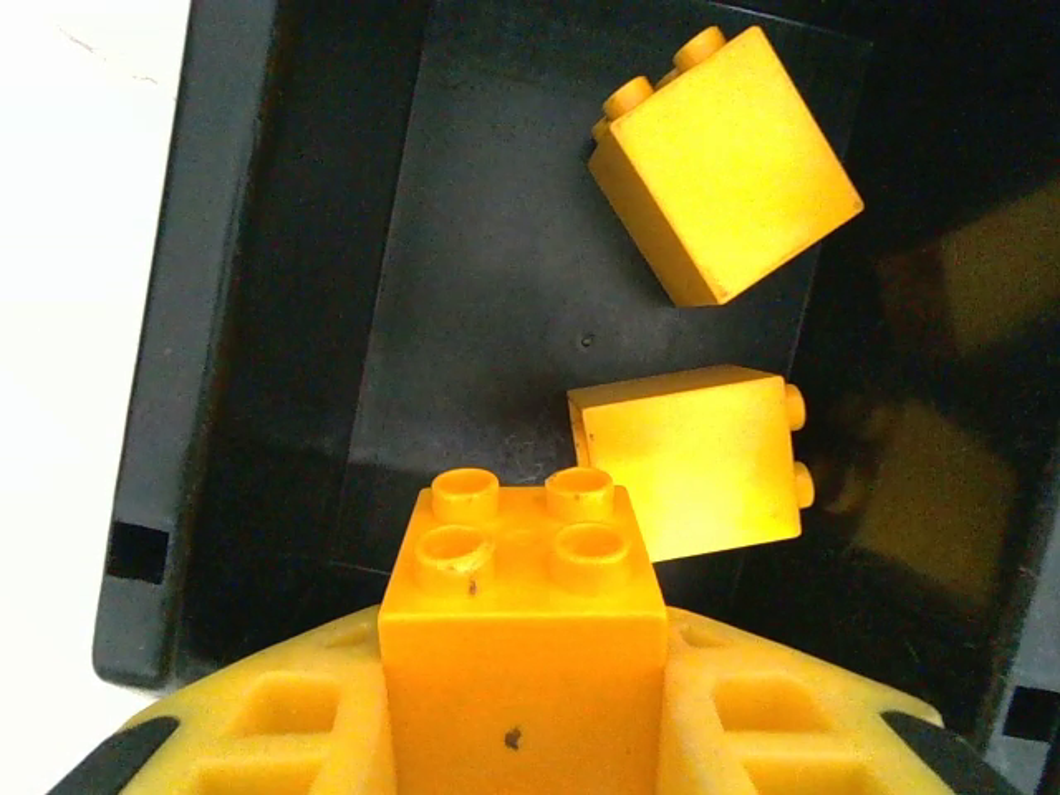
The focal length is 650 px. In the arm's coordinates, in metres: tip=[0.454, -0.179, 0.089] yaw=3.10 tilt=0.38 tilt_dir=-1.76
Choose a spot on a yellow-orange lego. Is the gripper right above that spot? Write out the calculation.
Yellow-orange lego: pixel (520, 638)
Where the gripper would land: (526, 645)
Offset right in the image ≈ -0.001 m
Offset up in the image ≈ 0.012 m
Image right, in the arm's axes = (cos(yaw), sin(yaw)) = (cos(3.10), sin(3.10)) = (-0.999, 0.042)
Image up, in the arm's axes = (-sin(yaw), cos(yaw)) = (-0.042, -0.999)
Move = offset right × image right + offset up × image up = -0.001 × (-0.999, 0.042) + 0.012 × (-0.042, -0.999) = (0.000, -0.012) m
New position = tip + move = (0.454, -0.179) + (0.000, -0.012) = (0.454, -0.191) m
Distance to move = √(0.000² + (-0.012)²) = 0.012 m
Lined up (within 0.02 m)? 0.012 < 0.02, so yes
